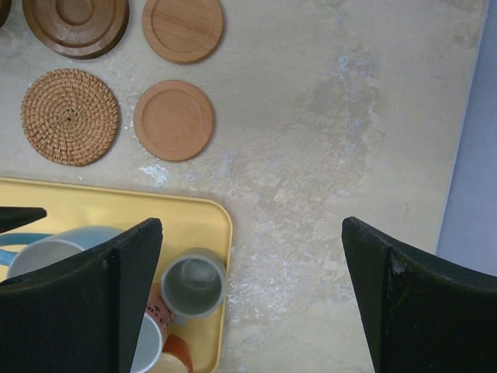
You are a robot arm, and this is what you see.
Relative to my fingers, the yellow tray at (194, 221) is on my left.
Relative to my fingers, the woven coaster at (70, 114) is on my left.
Relative to my fingers, the grey cup at (194, 280) is on my left.
Looking through the camera, the grey cup at (194, 280) is about three hundred fifty-seven millimetres away.
From the lens, the woven coaster at (70, 114) is about three hundred forty millimetres away.
